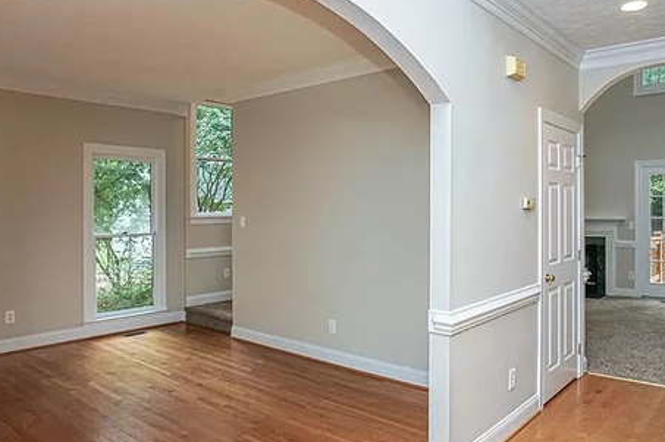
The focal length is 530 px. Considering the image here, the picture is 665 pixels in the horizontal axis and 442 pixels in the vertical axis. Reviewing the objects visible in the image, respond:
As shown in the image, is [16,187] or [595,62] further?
[16,187]

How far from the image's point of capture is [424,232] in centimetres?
403

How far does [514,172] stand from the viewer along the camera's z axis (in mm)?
3186

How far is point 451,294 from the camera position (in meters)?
2.63

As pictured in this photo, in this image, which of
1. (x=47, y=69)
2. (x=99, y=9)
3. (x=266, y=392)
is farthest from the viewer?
(x=47, y=69)

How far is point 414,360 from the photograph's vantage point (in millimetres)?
4103

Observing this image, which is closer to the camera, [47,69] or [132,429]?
[132,429]

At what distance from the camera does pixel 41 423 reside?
3480 millimetres

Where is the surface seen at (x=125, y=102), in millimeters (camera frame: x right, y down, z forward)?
(-2209, -1279, 5834)

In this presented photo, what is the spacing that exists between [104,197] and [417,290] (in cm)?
362

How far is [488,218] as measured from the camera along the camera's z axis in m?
2.93

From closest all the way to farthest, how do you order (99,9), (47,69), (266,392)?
1. (99,9)
2. (266,392)
3. (47,69)

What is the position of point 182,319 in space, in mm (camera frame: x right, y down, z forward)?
(-1746, 1150, 6430)

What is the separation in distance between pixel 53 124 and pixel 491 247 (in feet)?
14.8

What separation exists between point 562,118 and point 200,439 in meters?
3.21

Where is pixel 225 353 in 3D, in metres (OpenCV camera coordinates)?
(-0.98, 1.21, 5.04)

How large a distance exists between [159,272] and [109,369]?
180 centimetres

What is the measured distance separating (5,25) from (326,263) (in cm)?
288

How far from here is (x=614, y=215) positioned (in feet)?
26.2

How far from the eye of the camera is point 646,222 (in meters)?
7.69

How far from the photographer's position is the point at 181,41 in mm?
3880

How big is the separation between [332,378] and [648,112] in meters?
6.38

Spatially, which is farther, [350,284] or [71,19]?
[350,284]
